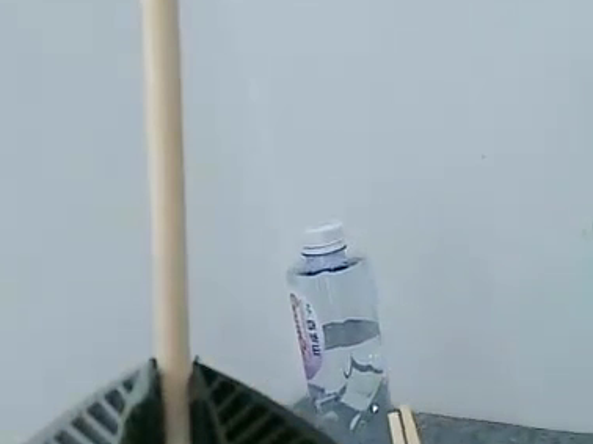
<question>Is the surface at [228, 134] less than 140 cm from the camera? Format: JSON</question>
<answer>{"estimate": true}</answer>
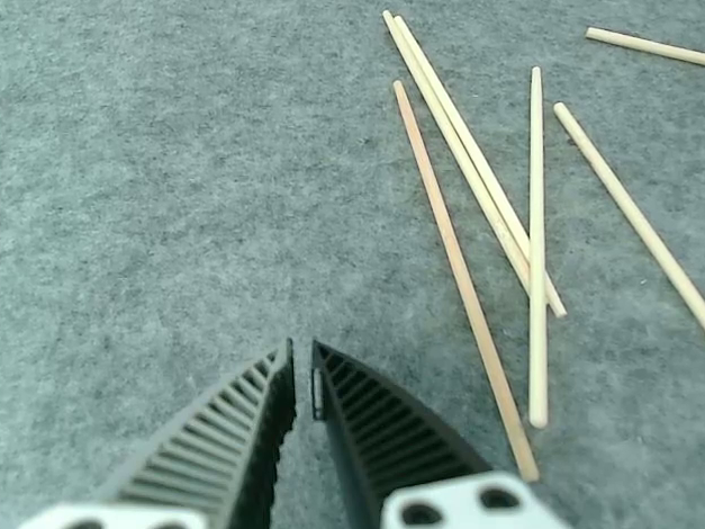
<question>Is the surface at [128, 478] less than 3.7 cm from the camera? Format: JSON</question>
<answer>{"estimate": false}</answer>
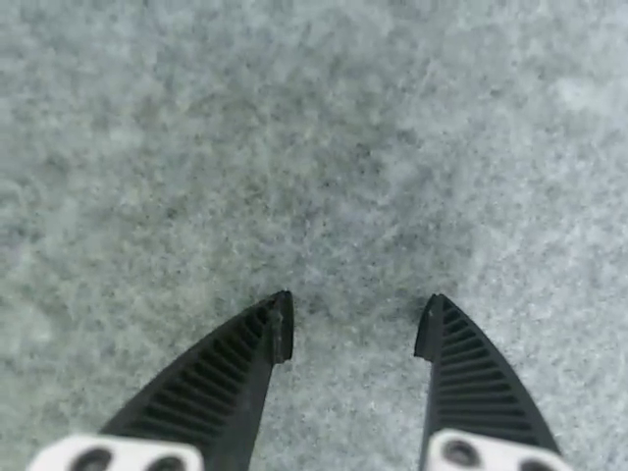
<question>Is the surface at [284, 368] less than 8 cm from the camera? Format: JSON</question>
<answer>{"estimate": false}</answer>
